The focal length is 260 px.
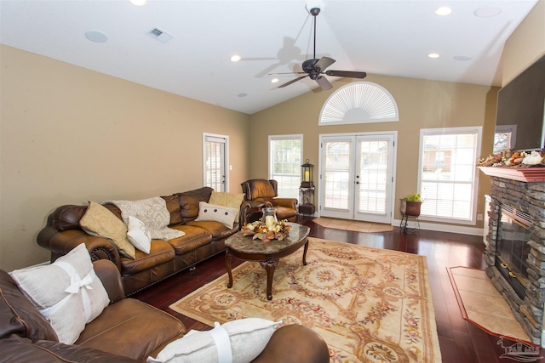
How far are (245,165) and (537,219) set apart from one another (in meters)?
5.94

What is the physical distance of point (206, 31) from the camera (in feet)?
10.7

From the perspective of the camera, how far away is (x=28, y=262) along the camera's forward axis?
10.4 feet

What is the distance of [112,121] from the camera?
12.9 feet

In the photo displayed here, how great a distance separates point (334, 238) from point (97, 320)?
393 centimetres

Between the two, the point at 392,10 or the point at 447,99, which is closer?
the point at 392,10

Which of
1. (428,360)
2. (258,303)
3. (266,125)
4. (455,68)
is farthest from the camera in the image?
(266,125)

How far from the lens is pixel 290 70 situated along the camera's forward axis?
16.3ft

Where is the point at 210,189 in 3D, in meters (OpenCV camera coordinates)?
(-1.15, 0.14, 4.80)

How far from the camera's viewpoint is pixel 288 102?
673 centimetres

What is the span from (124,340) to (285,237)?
1.96m

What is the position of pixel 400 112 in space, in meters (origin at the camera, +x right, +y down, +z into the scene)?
(2.73, -1.47, 5.50)

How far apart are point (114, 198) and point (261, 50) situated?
10.6 feet

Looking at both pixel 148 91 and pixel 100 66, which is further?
pixel 148 91

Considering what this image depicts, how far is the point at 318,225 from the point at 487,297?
3252 mm

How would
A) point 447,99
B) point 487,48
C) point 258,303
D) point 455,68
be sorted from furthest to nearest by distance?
point 447,99 → point 455,68 → point 487,48 → point 258,303

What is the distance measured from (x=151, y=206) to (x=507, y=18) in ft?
15.8

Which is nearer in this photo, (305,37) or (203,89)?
(305,37)

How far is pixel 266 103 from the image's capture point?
6.65 meters

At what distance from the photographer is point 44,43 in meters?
2.95

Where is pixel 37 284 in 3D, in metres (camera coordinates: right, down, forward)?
(-1.24, 0.55, 1.37)

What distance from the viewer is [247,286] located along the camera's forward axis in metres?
3.06

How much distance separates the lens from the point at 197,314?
252 cm
